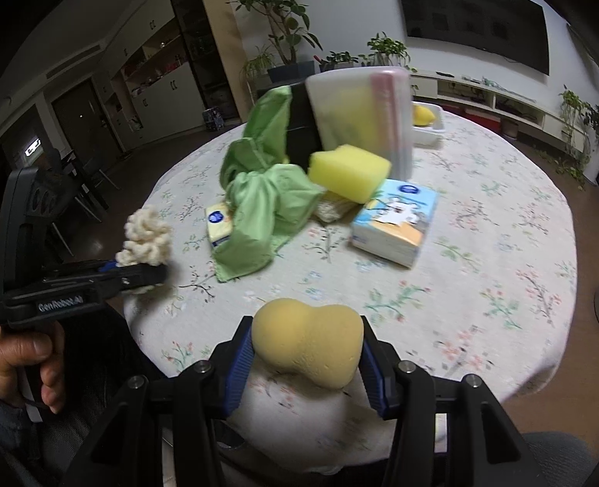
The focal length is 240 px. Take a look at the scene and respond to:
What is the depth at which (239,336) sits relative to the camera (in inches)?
3.81

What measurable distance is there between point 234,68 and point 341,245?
8.581 feet

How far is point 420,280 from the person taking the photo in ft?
0.508

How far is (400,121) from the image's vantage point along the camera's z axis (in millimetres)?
193

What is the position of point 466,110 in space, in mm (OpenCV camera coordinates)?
(1349, -1129, 1351)

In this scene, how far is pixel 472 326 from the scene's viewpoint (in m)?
0.120

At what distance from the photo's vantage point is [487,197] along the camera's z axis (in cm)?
20.0

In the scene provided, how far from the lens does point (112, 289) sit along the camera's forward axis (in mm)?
129

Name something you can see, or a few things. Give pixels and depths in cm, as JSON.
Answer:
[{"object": "tan peanut-shaped sponge", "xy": [306, 345], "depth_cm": 8.9}]

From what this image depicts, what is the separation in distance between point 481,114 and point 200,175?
211.7 centimetres

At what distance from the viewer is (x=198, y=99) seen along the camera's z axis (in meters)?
2.282

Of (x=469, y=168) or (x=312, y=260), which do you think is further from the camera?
(x=469, y=168)

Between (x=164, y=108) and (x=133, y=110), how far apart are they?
1002 mm

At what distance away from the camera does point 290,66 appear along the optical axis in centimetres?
157.9

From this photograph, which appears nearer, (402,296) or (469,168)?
(402,296)

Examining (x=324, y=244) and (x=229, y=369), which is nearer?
(x=229, y=369)

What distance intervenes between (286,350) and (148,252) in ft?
0.435

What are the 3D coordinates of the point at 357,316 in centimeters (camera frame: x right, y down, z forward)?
(2.5, 3.1, 9.6)
